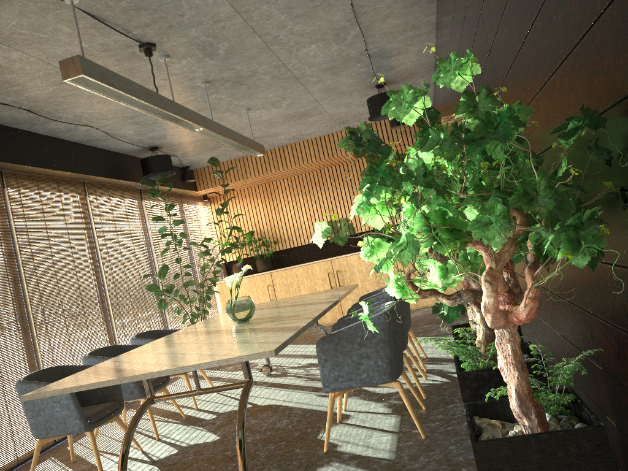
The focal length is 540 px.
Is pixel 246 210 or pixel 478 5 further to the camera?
pixel 246 210

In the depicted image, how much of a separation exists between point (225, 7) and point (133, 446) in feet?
13.4

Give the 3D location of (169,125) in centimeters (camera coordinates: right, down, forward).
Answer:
(-191, -145, 718)

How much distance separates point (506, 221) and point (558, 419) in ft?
2.33

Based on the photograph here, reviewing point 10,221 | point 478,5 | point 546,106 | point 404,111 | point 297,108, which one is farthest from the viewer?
point 297,108

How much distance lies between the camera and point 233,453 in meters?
4.40

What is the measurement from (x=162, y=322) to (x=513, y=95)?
7196 mm

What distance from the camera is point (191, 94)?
6.17 metres

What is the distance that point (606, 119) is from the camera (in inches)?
55.3

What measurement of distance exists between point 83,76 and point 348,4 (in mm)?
2375

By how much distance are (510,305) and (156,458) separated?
4.13 m

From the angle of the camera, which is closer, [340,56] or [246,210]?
[340,56]

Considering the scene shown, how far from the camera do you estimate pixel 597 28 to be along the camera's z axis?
139 centimetres

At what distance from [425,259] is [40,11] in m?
3.22

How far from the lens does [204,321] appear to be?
6396 mm

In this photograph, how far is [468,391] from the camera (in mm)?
2061

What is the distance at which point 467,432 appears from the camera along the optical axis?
12.4 feet

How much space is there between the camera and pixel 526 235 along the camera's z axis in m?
1.48

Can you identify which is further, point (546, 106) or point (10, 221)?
point (10, 221)

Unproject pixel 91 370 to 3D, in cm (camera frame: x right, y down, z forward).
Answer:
(-171, 104, 418)

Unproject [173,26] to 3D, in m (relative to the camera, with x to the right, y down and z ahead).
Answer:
(-1.14, -1.70, 4.43)

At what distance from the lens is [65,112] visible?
5.87 meters

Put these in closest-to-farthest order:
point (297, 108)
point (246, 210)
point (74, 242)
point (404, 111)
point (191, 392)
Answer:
point (404, 111), point (191, 392), point (74, 242), point (297, 108), point (246, 210)
